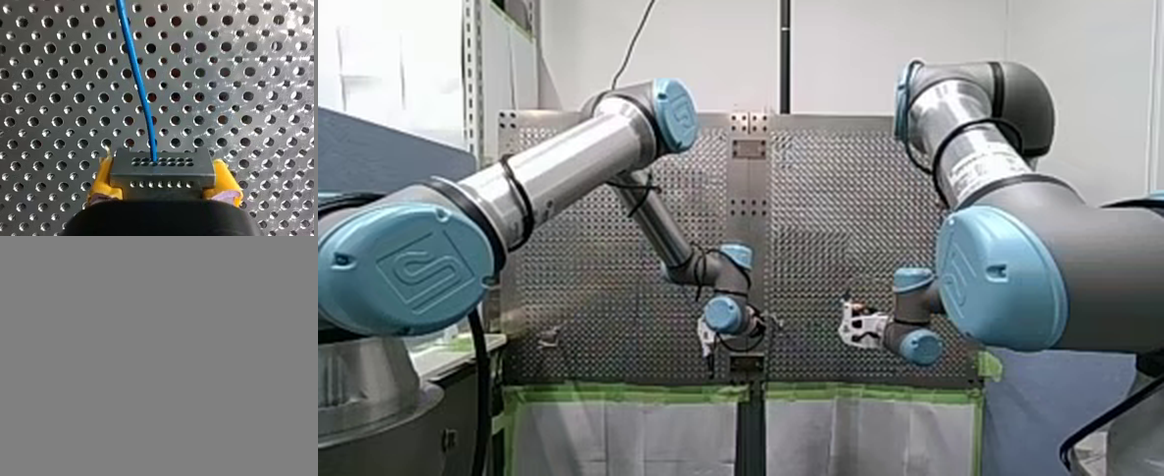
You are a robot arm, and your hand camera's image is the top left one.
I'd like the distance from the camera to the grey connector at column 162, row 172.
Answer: 113 mm
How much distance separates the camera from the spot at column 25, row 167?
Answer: 260 mm
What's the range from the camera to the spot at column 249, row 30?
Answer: 236 mm
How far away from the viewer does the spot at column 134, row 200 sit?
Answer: 82 mm
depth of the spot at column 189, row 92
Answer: 246 mm
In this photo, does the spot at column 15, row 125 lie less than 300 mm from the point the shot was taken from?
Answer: yep
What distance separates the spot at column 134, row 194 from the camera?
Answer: 116 mm
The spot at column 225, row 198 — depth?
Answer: 113 mm
